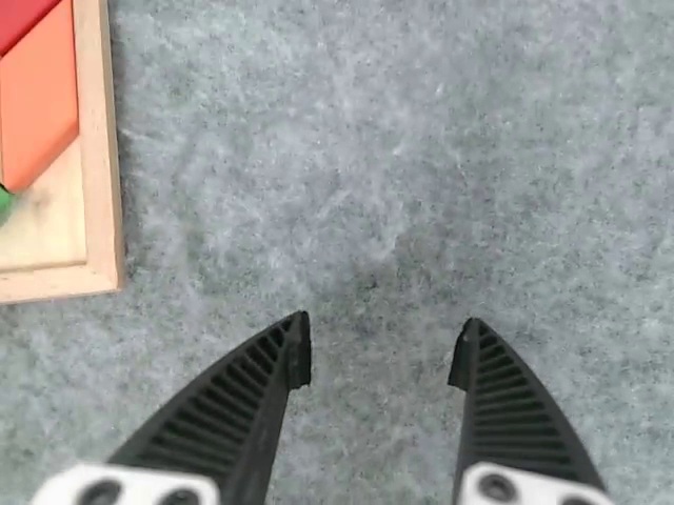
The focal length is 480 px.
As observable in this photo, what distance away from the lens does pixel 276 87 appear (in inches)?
7.37

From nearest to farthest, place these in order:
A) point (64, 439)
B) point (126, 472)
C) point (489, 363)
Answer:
point (126, 472), point (489, 363), point (64, 439)

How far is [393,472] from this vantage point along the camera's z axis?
16.8cm

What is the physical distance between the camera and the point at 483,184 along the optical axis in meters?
0.189

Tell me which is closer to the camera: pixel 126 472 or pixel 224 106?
pixel 126 472

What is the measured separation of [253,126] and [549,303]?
133 mm

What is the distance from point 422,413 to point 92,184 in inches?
5.62

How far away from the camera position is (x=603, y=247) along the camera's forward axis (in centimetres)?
19.0

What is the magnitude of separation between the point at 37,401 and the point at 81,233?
5.9 cm

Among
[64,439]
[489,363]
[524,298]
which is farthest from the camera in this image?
[524,298]

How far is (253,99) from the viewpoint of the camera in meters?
0.186

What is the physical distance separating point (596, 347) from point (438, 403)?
6.6 centimetres

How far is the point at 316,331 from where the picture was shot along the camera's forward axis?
174mm

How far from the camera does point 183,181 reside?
179 mm

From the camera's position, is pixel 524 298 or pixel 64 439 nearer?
pixel 64 439

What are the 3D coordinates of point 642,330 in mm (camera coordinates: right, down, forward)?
(121, 33, 186)

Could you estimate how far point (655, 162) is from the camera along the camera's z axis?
197 millimetres

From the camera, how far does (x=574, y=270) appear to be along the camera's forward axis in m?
0.188

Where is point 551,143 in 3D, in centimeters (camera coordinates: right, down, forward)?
(8.9, -4.2, 19.4)

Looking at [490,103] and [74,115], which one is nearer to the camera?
[74,115]

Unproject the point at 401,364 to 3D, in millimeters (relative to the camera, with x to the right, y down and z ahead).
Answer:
(26, 43, 175)

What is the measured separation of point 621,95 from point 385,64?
3.93 inches

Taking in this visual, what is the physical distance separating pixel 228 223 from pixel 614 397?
0.524ft
